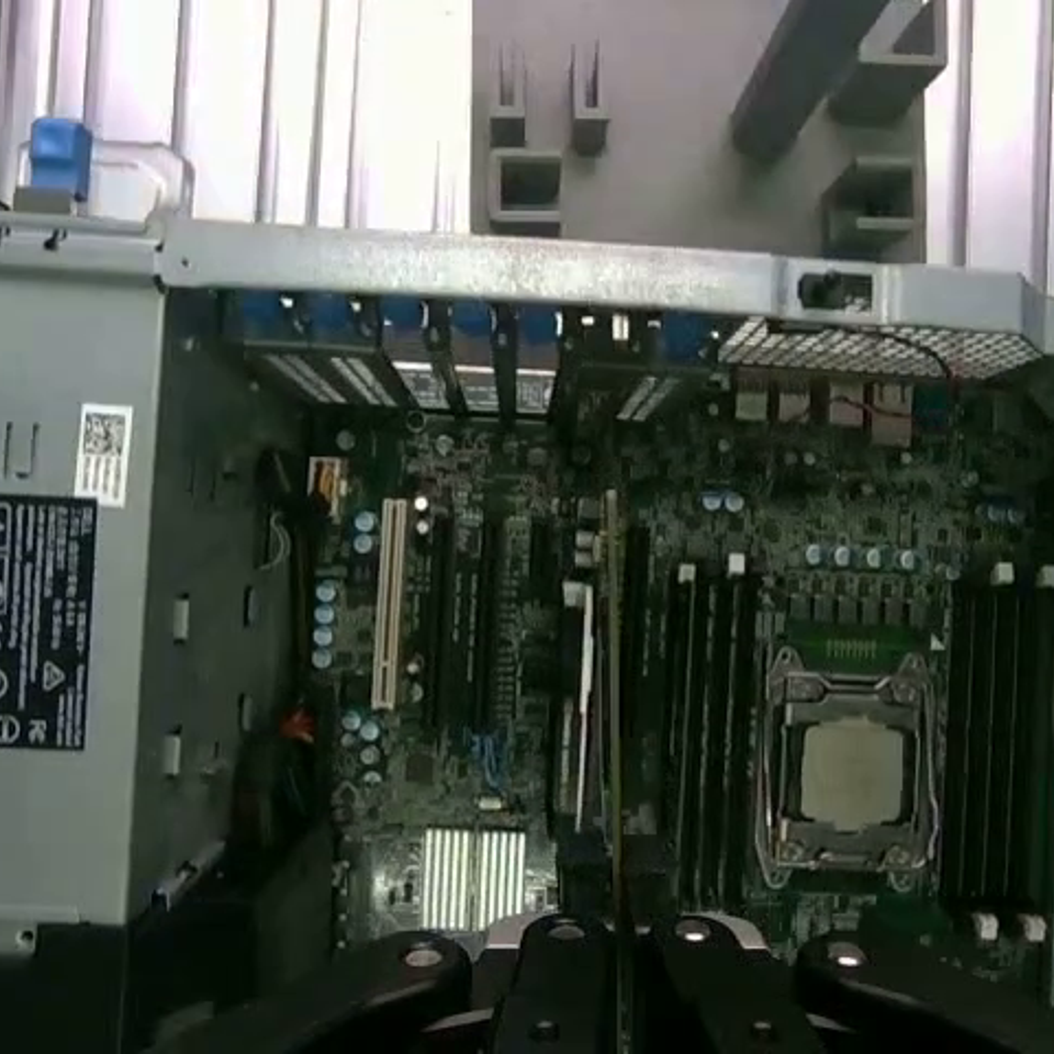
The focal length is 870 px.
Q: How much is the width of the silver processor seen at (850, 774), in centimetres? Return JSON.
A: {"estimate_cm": 4.4}
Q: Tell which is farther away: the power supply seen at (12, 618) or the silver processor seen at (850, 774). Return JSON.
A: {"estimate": "silver processor"}
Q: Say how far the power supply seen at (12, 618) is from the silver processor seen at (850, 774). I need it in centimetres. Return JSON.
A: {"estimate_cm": 31.1}
